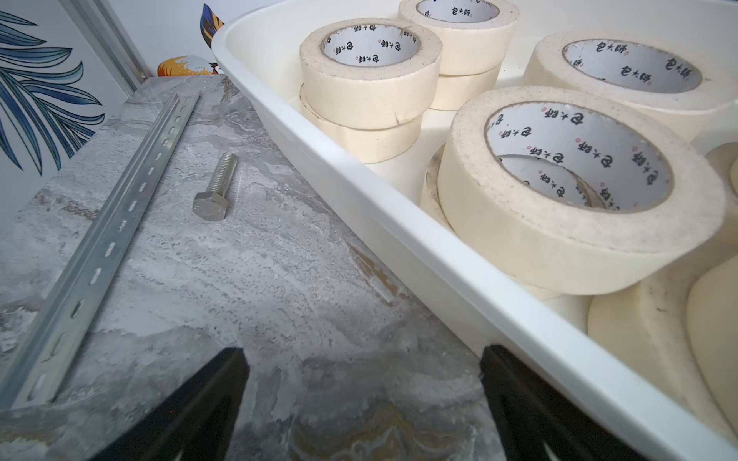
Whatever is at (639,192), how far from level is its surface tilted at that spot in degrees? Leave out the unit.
83
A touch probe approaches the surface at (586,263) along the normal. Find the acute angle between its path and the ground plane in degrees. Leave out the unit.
2
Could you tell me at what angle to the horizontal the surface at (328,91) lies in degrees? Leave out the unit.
90
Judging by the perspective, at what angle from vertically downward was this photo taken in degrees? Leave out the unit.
36
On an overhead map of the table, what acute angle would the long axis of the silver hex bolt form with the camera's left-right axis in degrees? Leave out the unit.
90
